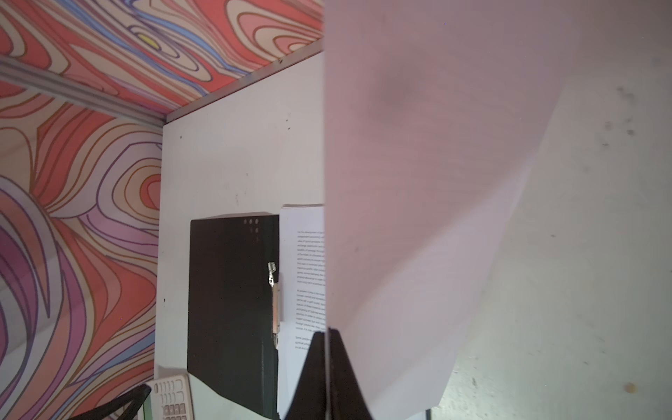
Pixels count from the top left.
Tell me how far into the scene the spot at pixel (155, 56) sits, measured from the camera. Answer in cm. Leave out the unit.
44.8
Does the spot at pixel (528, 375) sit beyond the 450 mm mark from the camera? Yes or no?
no
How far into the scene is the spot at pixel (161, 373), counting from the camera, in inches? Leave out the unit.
22.3
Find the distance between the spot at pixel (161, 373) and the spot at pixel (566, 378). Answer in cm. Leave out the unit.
74.0
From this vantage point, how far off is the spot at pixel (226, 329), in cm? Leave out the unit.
44.5
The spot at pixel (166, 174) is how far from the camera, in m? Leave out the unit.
0.608
